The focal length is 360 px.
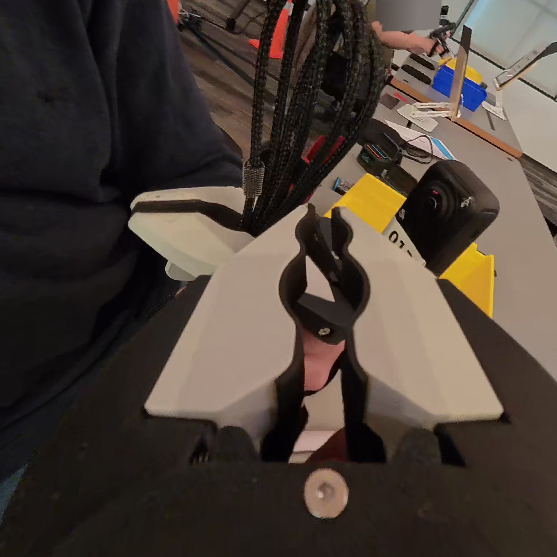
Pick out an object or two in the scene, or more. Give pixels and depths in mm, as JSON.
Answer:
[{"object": "blue bin", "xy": [473, 97], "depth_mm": 1759}, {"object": "yellow bin", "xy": [373, 200], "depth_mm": 672}, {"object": "grey table", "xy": [523, 256], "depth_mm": 915}]

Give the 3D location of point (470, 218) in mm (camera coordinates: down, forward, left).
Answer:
(-32, 171, -99)

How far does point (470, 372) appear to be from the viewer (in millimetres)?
69

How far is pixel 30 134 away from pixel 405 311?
0.24 meters

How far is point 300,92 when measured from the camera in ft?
0.39

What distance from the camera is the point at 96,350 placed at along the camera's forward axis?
38.9 centimetres

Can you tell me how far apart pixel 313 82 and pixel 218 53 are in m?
3.35

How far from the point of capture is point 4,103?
20.8 cm

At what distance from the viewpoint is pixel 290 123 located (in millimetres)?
129

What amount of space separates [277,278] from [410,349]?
3.8 cm

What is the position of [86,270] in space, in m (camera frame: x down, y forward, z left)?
(-0.010, 0.326, 0.155)

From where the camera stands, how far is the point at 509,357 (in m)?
0.07

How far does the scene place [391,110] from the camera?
1.38m

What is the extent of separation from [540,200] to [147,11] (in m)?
4.43

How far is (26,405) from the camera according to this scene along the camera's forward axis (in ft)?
1.14
